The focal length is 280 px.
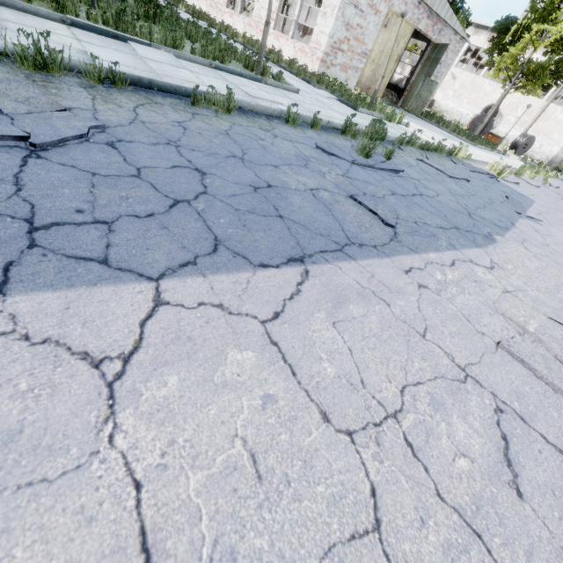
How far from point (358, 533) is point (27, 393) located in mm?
1354

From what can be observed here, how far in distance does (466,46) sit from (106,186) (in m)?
52.4

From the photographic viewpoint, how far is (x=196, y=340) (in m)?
1.44

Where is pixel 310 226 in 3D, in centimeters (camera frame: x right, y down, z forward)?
(29, -54, 276)

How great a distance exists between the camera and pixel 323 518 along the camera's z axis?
1072 mm

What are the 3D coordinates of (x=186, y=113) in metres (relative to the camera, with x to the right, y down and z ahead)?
(-1.33, -2.36, 3.96)

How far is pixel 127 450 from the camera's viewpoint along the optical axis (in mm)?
1024

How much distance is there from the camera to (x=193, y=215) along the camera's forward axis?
2.24 meters

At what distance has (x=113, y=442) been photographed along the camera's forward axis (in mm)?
1026

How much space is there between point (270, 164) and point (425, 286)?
7.71 feet

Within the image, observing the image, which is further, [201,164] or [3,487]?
[201,164]

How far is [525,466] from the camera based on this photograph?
1.55 m

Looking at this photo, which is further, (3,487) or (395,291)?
(395,291)

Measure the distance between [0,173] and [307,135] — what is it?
15.5ft

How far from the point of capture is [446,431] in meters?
1.55

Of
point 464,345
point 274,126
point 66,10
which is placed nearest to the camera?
point 464,345

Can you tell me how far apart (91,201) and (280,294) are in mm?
1452

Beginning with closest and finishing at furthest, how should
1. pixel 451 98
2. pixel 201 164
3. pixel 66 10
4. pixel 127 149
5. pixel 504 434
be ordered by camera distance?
pixel 504 434 < pixel 127 149 < pixel 201 164 < pixel 66 10 < pixel 451 98

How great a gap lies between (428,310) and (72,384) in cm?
242

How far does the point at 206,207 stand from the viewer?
2381 millimetres

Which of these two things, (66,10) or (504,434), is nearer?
(504,434)

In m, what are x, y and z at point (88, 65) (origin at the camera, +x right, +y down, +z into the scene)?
(-2.39, -2.67, 3.48)

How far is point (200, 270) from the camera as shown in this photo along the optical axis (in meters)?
1.81
